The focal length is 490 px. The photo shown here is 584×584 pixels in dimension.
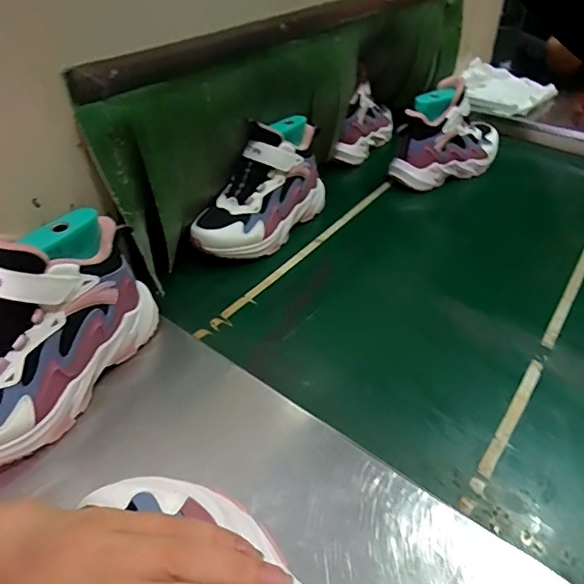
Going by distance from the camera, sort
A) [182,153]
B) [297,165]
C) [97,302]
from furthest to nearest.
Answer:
[297,165]
[182,153]
[97,302]

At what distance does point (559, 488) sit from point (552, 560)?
65 mm

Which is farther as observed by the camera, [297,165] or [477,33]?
[477,33]

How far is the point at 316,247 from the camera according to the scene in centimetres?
67.8

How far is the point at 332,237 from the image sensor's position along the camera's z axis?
2.288 ft

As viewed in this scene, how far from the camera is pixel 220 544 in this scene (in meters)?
0.214

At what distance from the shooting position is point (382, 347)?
67.2 centimetres

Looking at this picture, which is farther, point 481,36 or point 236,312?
point 481,36

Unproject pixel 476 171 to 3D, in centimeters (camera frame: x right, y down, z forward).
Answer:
(31.2, -20.4, 82.9)

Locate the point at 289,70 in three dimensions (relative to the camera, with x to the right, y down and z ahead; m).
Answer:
(-0.003, -0.278, 0.616)

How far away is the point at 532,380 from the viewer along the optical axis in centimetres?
48.9

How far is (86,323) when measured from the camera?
42.7cm

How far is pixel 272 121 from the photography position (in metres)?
0.643

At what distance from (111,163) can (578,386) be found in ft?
1.665

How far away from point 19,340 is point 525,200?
79.7 centimetres

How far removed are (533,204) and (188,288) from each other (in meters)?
0.625

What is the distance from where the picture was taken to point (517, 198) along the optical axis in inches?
33.23

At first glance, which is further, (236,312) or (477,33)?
(477,33)

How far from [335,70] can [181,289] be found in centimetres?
37.3

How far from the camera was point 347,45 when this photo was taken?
67.5 cm

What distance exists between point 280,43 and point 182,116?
164mm

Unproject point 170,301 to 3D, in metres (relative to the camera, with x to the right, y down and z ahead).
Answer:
(-0.136, 0.010, 0.549)

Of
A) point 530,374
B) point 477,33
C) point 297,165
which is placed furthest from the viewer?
point 477,33
